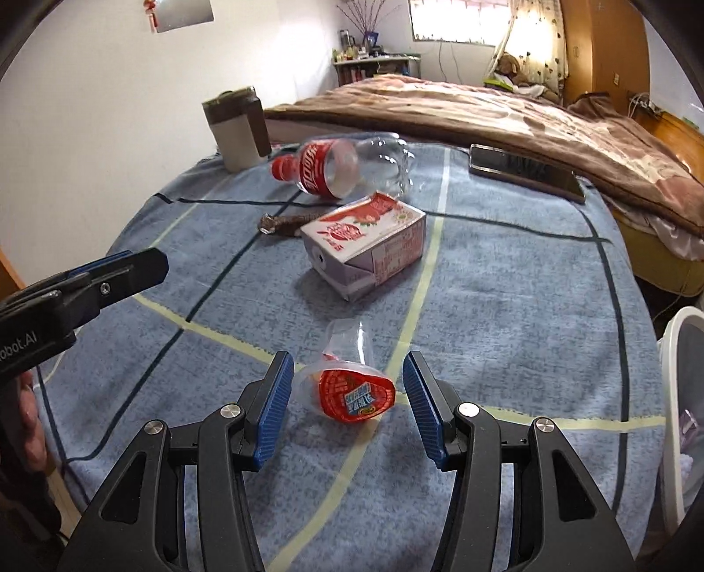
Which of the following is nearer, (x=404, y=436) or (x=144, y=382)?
(x=404, y=436)

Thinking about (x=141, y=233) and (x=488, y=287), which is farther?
(x=141, y=233)

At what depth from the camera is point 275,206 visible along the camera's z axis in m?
0.273

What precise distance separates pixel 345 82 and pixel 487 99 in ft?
5.306

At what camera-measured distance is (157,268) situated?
0.351 feet

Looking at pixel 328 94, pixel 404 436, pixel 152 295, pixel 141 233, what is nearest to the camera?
pixel 404 436

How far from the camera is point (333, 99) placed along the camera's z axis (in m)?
0.817

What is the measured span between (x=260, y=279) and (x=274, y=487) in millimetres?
145

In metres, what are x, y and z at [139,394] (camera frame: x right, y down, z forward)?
(-0.147, 0.073, 0.142)

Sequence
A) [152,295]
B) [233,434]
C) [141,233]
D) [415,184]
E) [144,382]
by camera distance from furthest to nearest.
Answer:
[141,233] → [415,184] → [152,295] → [144,382] → [233,434]

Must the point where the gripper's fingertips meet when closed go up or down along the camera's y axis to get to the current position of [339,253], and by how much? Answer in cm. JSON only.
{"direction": "up", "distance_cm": 5.8}

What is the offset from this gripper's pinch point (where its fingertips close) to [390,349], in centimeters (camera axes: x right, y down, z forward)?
(2.4, -0.5, 1.7)

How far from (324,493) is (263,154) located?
39.1cm

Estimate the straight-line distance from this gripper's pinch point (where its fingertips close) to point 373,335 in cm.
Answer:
3.2

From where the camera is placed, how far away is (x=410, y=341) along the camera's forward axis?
148mm

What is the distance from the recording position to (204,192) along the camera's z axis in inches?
13.38

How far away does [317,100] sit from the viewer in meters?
0.814

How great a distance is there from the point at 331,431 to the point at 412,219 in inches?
5.24

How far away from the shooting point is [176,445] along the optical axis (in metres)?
0.061

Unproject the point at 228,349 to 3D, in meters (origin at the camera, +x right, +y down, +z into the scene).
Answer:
(-0.075, 0.037, 0.161)

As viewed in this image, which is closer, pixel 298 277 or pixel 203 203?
pixel 298 277

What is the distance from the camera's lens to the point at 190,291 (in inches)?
8.07

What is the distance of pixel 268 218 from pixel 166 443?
20.4 cm

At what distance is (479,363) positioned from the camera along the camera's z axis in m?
0.129

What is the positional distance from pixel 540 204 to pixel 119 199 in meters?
1.410

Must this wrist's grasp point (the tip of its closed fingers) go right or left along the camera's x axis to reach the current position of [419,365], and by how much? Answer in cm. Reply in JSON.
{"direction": "right", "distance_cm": 2.9}

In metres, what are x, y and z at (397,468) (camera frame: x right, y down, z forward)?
(0.024, 0.080, 0.103)
